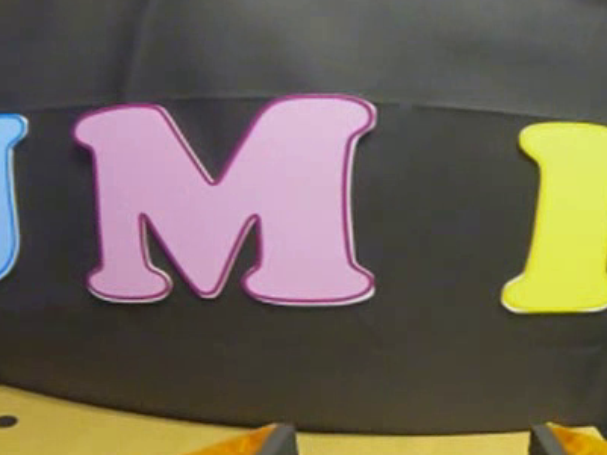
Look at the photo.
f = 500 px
1 meter — is the spot at pixel (15, 209) closer than that to the camera? (Y/N) Y
Looking at this photo, what's the depth of the spot at pixel (339, 65)? Roughly is fine. Roughly 0.54 meters
For the log: distance between the spot at pixel (339, 65) and the spot at pixel (15, 209)? Roughly is fine. Roughly 0.47 meters
What's the camera's distance to the spot at pixel (414, 6)? Roughly is fine. Roughly 0.52 meters
So how far away from us is the spot at pixel (291, 369) in this picture? Roughly is fine. Roughly 0.62 meters
